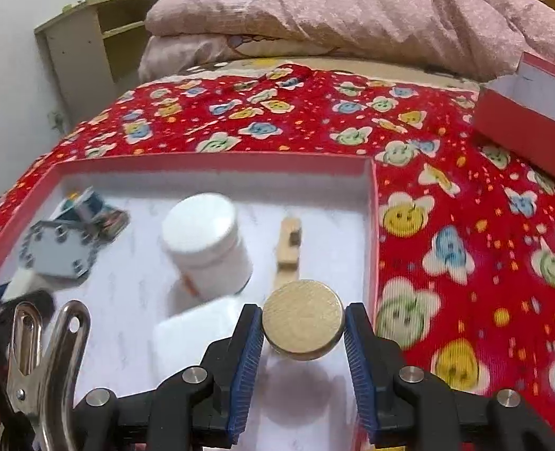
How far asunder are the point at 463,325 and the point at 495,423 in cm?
10.3

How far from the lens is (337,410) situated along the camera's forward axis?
0.13 meters

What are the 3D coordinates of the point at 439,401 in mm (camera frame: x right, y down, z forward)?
(37, 41, 61)

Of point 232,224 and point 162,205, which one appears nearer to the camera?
point 232,224

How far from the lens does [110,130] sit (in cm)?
39.0

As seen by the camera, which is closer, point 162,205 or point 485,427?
point 485,427

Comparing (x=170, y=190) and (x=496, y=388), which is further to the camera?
(x=170, y=190)

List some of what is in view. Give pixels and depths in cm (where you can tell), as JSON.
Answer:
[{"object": "pink quilt", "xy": [358, 11], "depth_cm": 53.1}, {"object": "round brass-coloured disc", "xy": [302, 325], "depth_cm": 11.3}, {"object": "metal clip", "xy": [45, 383]}]

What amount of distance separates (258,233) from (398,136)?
16.3 cm

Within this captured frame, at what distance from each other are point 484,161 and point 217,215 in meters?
0.23

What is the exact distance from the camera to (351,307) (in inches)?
4.39

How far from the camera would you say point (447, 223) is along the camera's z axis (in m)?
0.18

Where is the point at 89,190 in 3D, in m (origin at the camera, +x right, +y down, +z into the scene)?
(-0.135, -0.025, 0.205)

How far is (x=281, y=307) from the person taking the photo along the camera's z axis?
0.390 ft

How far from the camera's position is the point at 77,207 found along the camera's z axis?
0.20 metres

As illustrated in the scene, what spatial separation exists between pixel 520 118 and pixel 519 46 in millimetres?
371

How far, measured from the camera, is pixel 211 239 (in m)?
0.15

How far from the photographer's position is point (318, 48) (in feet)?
1.93
